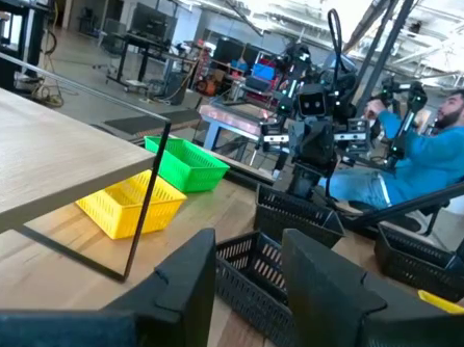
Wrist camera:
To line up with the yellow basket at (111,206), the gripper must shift left.
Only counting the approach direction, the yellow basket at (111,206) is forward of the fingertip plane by 279 millimeters.
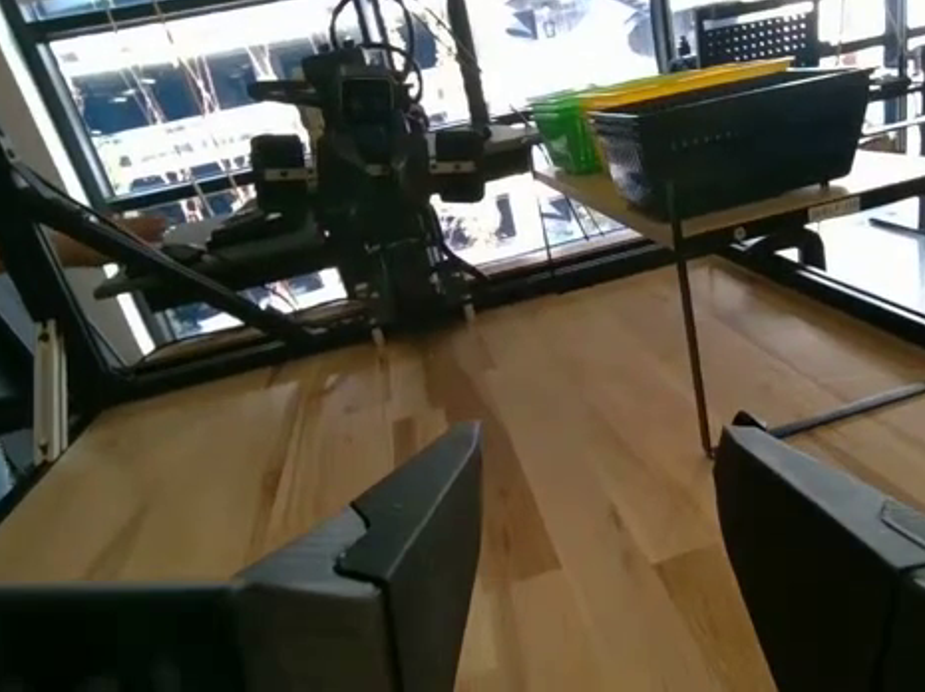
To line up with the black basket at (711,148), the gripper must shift right.
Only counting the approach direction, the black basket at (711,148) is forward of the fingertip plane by 284 millimeters.
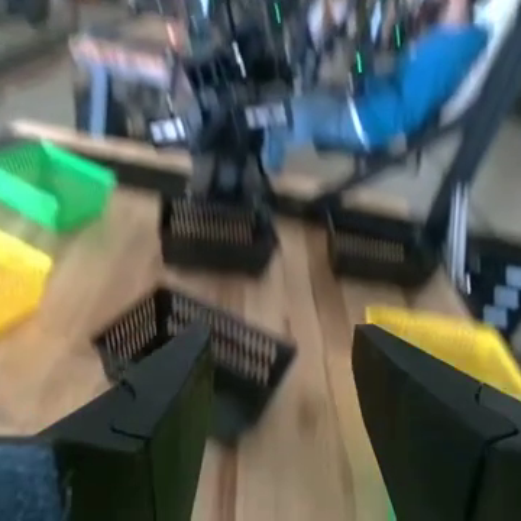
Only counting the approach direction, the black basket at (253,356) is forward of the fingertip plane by 308 millimeters.
